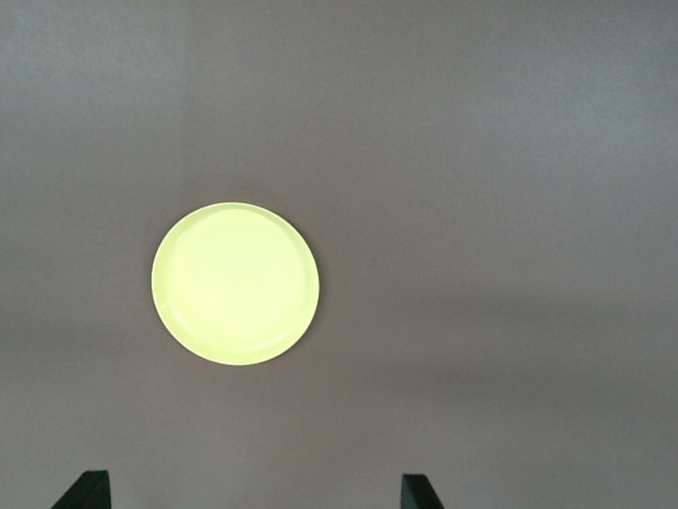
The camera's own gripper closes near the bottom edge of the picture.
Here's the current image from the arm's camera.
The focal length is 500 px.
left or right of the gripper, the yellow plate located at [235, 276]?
Left
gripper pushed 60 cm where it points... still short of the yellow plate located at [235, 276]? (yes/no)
No
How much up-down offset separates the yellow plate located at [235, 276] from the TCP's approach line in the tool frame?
Up by 4.8 cm
